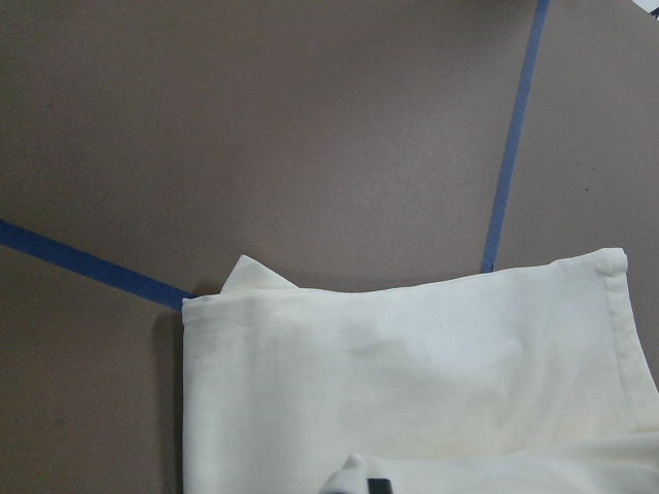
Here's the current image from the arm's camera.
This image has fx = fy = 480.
What distance is the spot at (125, 205) from the camera at?
23.4cm
Which of the spot at (4, 457) and the spot at (541, 407) is at the front, depth-wise?
The spot at (4, 457)
Give the depth of the spot at (266, 340) relative to the camera.
24.1cm
Between the spot at (4, 457) and the spot at (97, 379), what's the distance?
4.5cm
what is distance of the spot at (15, 74) to the camera
22.7cm
Compared to the spot at (97, 379), how much farther from the lens is the spot at (543, 423)?
7.9cm
